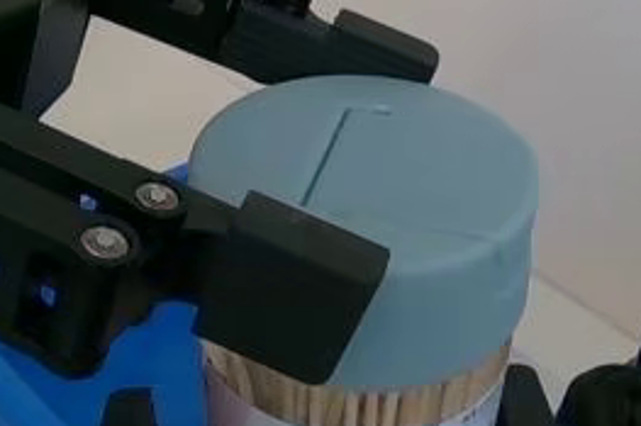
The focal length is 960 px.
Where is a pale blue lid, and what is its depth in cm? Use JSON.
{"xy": [398, 161], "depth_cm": 13.1}
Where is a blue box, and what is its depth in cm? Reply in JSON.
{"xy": [30, 417], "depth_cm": 36.1}
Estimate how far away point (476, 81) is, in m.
0.603
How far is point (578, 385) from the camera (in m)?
0.284
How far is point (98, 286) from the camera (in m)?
0.101
